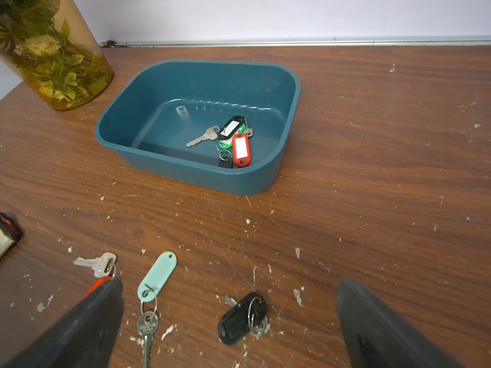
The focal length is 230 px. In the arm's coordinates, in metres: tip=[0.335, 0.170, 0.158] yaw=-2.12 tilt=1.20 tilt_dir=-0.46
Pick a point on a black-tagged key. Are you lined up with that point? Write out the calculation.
Black-tagged key: pixel (239, 320)
Where the gripper would land if lowered straight down: (256, 340)
Gap right in the image ≈ -0.013 m
Gap up in the image ≈ 0.013 m
Image right, in the arm's axes = (cos(yaw), sin(yaw)) = (cos(-2.12), sin(-2.12)) = (-0.522, -0.853)
Image up, in the arm's axes = (-sin(yaw), cos(yaw)) = (0.853, -0.522)
Move = gap right × image right + gap up × image up = -0.013 × (-0.522, -0.853) + 0.013 × (0.853, -0.522) = (0.018, 0.004) m
Goal = tip + move = (0.335, 0.170) + (0.018, 0.004) = (0.353, 0.174) m
Distance to move = √(0.018² + 0.004²) = 0.018 m
Lined up (within 0.02 m)? 0.018 < 0.02, so yes
